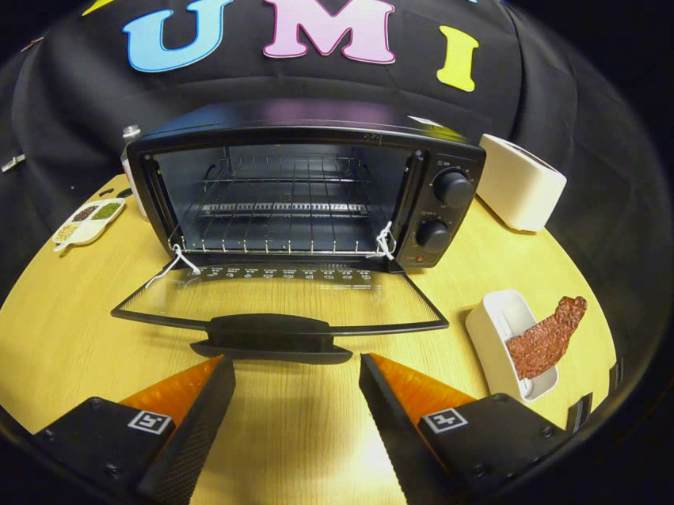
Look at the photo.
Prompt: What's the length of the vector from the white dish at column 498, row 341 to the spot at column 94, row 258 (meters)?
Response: 0.560

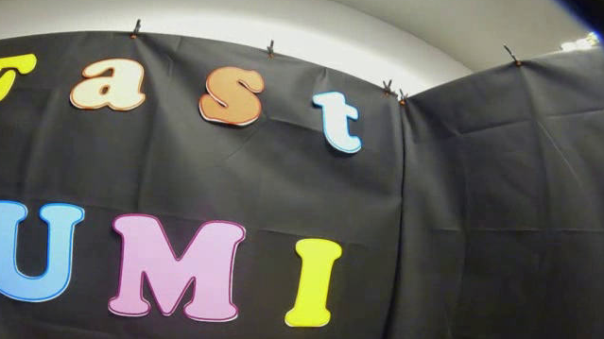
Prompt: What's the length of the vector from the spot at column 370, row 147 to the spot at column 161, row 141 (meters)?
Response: 0.716

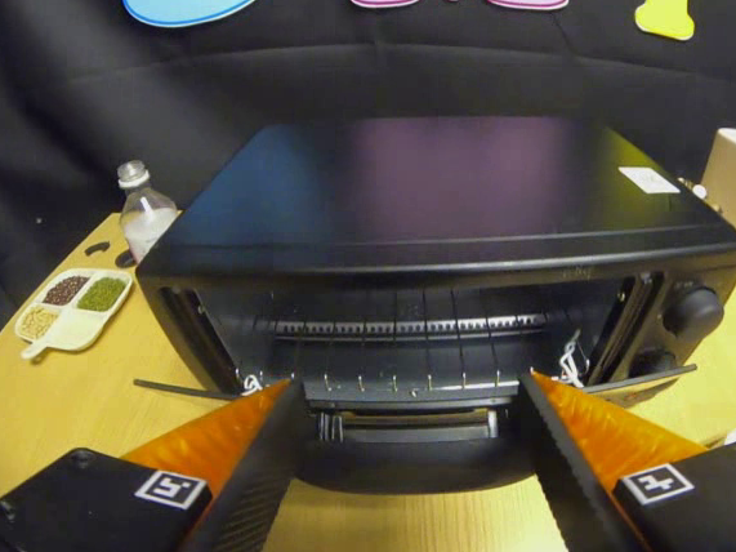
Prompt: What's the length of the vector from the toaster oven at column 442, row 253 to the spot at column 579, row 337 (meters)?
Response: 0.165

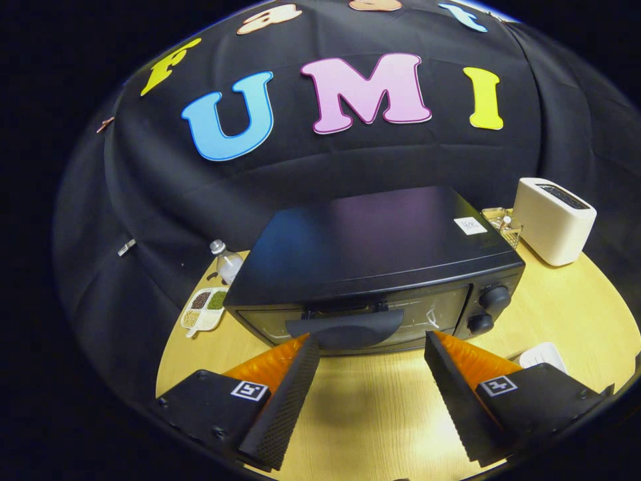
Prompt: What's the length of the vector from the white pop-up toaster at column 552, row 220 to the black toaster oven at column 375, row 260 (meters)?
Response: 0.412

